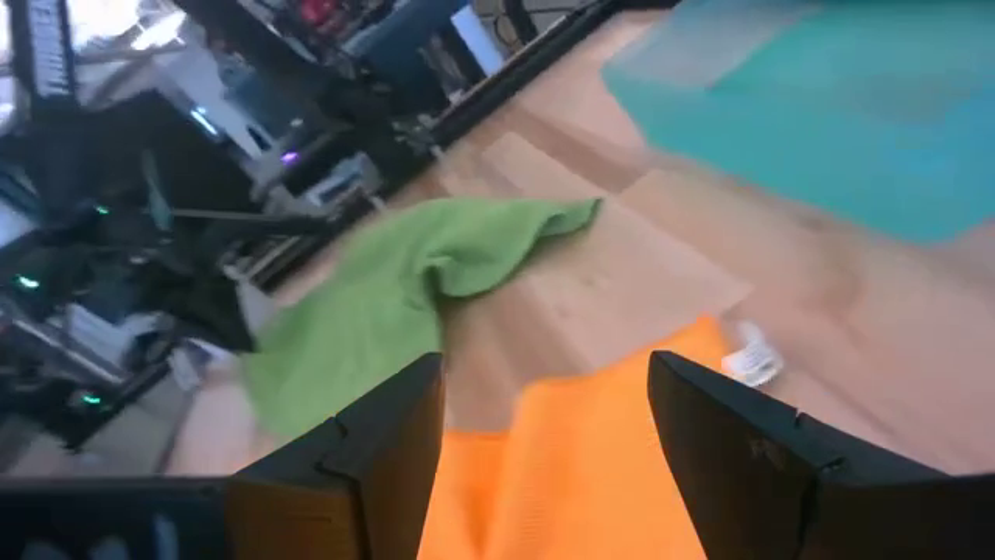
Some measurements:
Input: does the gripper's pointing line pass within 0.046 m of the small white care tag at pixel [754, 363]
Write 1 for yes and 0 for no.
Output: 0
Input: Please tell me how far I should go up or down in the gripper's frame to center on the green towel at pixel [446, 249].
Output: 6.4 cm down
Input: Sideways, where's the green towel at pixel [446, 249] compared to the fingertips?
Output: 5.4 cm left
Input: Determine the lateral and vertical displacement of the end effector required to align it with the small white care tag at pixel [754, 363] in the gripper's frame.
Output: 10.0 cm right, then 5.4 cm down
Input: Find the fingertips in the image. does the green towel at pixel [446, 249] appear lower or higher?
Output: higher
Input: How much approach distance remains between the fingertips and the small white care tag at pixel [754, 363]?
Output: 9.7 cm
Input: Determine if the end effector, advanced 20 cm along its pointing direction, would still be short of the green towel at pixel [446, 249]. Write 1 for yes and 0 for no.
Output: 1
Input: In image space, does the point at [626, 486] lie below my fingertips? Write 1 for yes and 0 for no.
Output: 1
